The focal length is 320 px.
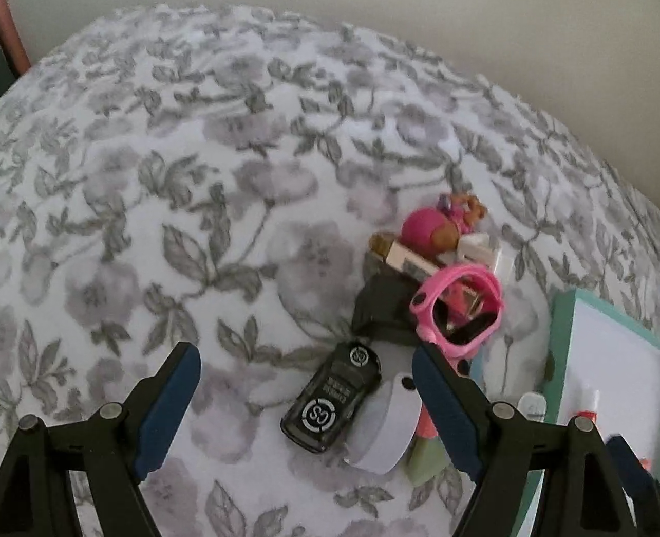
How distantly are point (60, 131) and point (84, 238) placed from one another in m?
0.186

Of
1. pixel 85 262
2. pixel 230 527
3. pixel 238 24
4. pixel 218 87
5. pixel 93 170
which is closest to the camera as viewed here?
pixel 230 527

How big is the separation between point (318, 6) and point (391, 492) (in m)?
0.605

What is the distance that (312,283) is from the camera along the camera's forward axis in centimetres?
21.7

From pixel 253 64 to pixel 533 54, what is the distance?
40.6cm

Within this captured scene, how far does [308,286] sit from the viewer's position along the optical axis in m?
0.216

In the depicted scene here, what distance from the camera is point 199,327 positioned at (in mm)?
195

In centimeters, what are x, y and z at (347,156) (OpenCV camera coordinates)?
(1.6, -9.7, 26.3)

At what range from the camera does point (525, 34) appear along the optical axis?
0.970ft

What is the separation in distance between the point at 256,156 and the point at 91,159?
0.575ft

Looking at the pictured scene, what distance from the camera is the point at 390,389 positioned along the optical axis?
0.166m

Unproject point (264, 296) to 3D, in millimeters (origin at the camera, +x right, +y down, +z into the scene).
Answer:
(-44, 19, 209)

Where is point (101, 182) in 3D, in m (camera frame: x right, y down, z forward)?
(-0.207, -0.078, 0.227)

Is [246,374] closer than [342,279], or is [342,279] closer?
[246,374]

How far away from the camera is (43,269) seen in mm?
190

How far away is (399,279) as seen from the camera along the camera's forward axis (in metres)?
0.186

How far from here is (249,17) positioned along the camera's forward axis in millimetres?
365

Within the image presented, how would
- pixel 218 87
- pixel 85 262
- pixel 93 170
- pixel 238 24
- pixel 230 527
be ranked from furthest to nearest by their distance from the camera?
pixel 238 24
pixel 218 87
pixel 93 170
pixel 85 262
pixel 230 527

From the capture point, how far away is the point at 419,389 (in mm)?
106

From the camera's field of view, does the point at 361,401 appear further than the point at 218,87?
No

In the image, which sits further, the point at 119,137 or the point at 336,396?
the point at 119,137

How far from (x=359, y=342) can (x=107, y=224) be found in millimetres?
220

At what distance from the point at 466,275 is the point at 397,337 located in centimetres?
5.6
